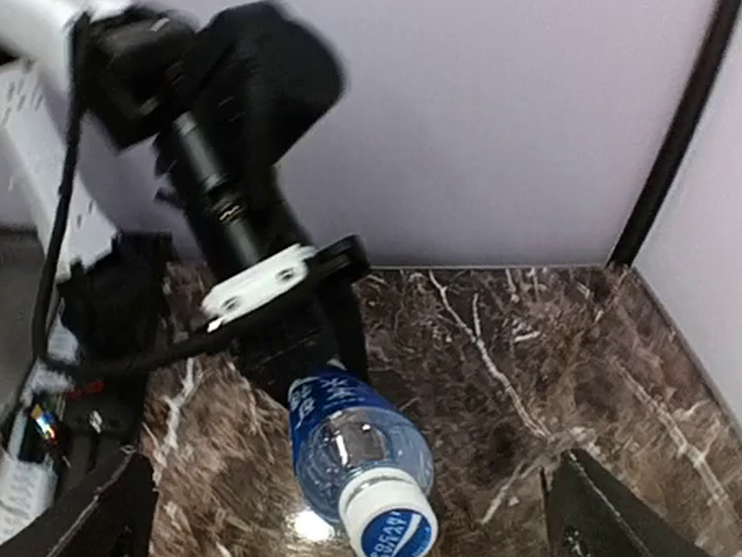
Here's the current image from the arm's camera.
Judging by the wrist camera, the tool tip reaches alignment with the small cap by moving down.
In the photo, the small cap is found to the right of the gripper.
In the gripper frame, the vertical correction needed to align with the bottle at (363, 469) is 0.08m down.
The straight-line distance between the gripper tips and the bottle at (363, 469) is 0.10m.
